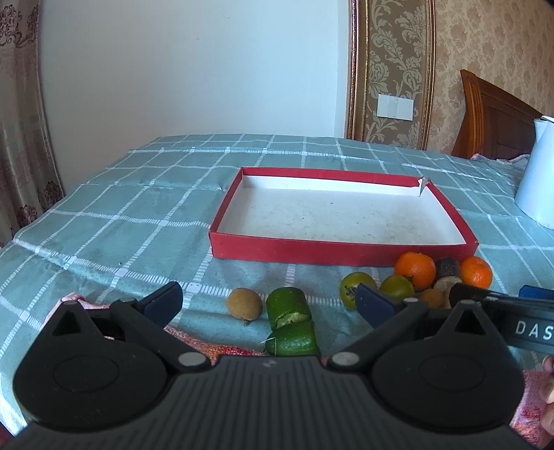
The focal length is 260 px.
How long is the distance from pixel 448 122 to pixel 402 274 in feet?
3.77

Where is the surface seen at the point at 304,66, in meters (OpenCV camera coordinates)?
(0.102, -0.568, 0.816)

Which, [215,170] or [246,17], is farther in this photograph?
[246,17]

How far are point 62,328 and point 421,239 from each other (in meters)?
0.36

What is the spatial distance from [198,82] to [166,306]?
2.966ft

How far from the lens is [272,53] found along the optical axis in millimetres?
778

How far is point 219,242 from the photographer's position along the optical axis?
0.26 metres

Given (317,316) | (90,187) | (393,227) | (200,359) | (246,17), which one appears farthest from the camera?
(246,17)

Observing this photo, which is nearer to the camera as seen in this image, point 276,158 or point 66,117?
point 276,158

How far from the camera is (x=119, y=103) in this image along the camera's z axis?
77.6 cm

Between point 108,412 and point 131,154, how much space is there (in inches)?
27.74

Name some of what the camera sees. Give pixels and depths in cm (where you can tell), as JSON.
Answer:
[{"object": "white kettle", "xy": [540, 174]}, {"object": "small brown fruit", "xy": [245, 302], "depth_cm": 20.0}, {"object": "shallow red box", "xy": [343, 250], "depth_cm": 25.2}, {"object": "wooden headboard", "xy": [494, 114]}, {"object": "curtain", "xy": [20, 121]}]

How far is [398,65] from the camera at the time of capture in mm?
776

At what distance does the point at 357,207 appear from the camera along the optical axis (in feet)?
1.22

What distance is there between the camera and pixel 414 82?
818 millimetres

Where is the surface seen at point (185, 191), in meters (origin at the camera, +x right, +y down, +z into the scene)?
(-0.151, -0.055, 0.411)

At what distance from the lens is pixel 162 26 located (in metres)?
0.66

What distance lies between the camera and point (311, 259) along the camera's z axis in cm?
26.4
